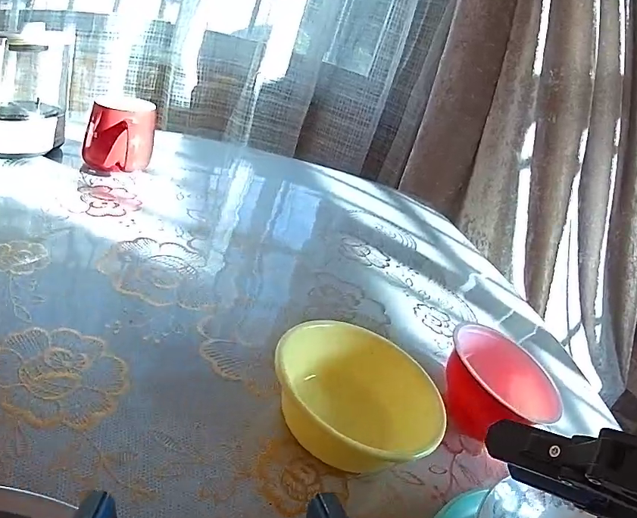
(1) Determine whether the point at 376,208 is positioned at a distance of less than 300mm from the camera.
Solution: No
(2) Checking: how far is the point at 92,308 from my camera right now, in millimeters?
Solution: 305mm
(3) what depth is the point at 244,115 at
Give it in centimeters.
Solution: 103.6cm
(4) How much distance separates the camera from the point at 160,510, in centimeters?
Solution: 19.1cm
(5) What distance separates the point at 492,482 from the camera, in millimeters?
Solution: 307mm
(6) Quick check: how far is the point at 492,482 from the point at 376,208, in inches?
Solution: 21.0in
